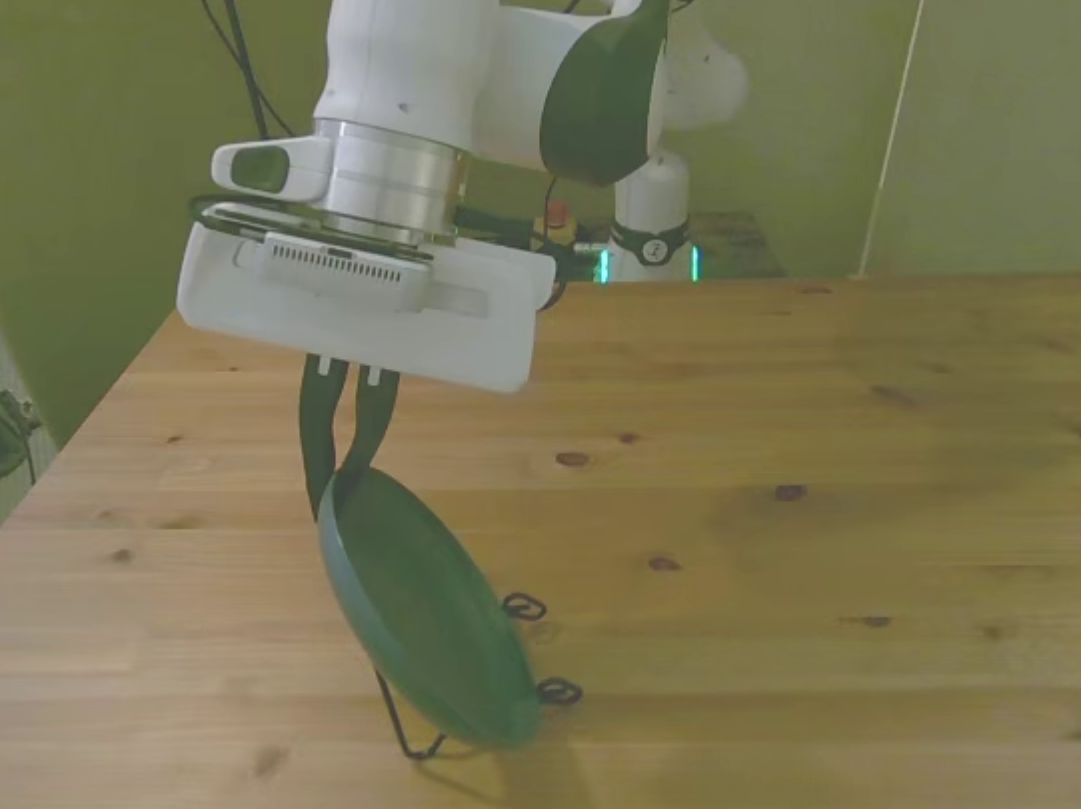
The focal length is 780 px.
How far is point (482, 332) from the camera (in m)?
0.423
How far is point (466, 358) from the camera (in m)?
0.425
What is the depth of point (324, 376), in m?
0.438
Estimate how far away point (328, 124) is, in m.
0.394
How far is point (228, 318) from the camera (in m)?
0.429
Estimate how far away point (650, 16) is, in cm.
47.0
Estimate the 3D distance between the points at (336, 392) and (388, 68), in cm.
18.1
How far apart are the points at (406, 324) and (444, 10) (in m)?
0.161
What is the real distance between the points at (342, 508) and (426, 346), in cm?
11.0
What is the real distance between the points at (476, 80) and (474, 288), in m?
0.110
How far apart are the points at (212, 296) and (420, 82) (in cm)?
16.4
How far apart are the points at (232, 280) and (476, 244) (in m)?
0.136
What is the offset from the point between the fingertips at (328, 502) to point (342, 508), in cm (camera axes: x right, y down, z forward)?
1.1, 0.1, -1.2
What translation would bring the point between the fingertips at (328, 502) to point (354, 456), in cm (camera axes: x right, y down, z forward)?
1.9, -3.0, -1.6
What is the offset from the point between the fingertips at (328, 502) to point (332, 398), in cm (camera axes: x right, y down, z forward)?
0.7, -6.3, -1.8
